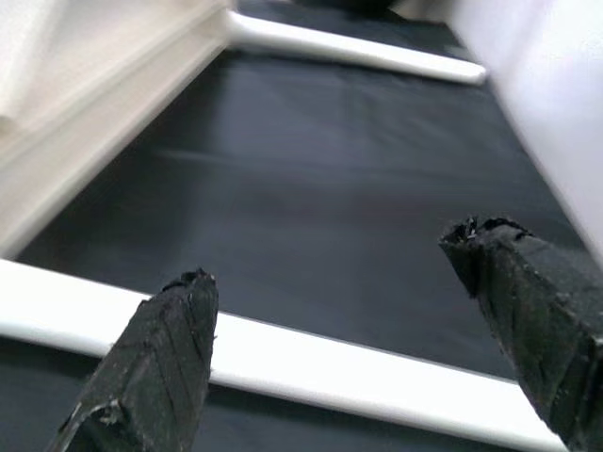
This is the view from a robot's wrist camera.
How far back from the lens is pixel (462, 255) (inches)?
3.6 inches from the camera.

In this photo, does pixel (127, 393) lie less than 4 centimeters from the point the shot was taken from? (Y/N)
N

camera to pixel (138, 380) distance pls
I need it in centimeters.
6.3 centimeters.

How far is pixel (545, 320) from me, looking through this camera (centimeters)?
Its depth is about 6.9 centimeters.

